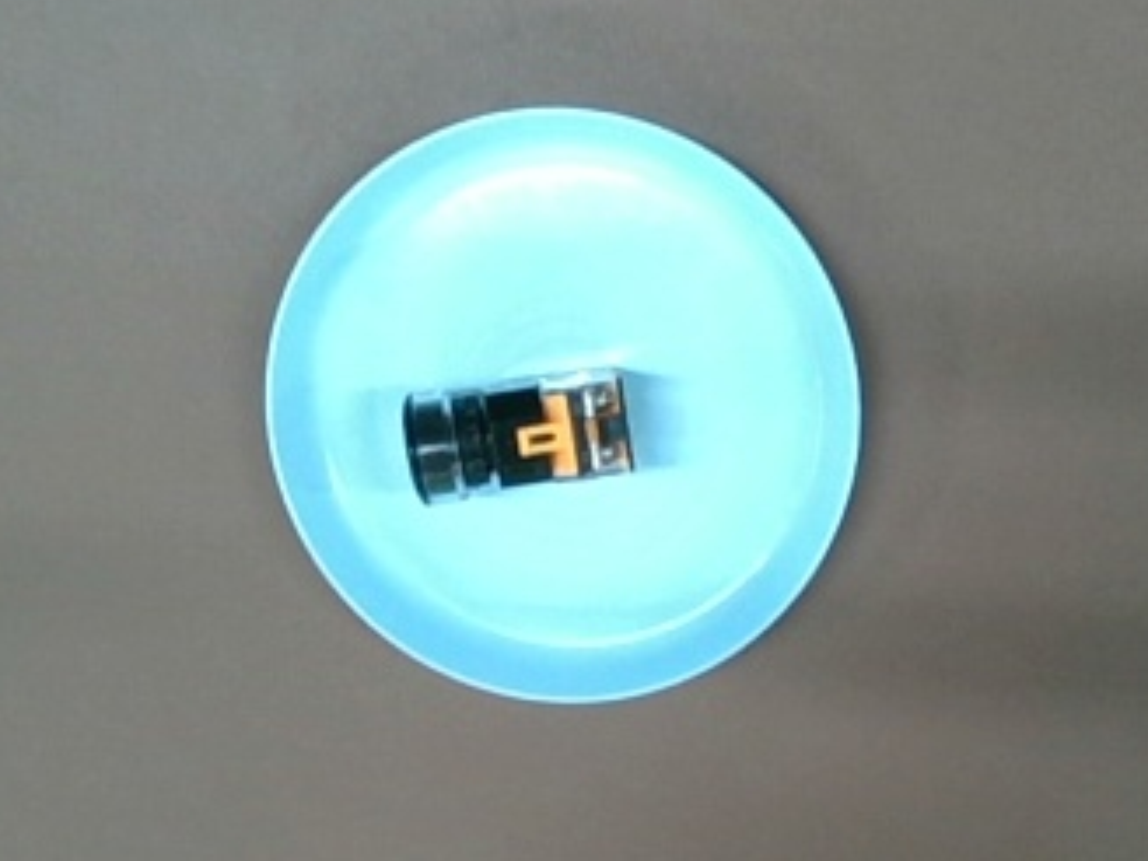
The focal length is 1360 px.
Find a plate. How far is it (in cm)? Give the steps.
Pixel: (589, 617)
Edge pixels: (267, 406), (862, 406)
Apparent span = 862 - 267 = 595 px
True span ≈ 18.6 cm
Distance = focal length * true span / apparent span = 1360 * 18.6 / 595 = 42.5 cm
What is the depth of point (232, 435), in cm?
44.9
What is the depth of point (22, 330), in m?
0.443
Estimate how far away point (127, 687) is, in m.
0.476
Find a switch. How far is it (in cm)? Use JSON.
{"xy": [523, 439], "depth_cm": 40.3}
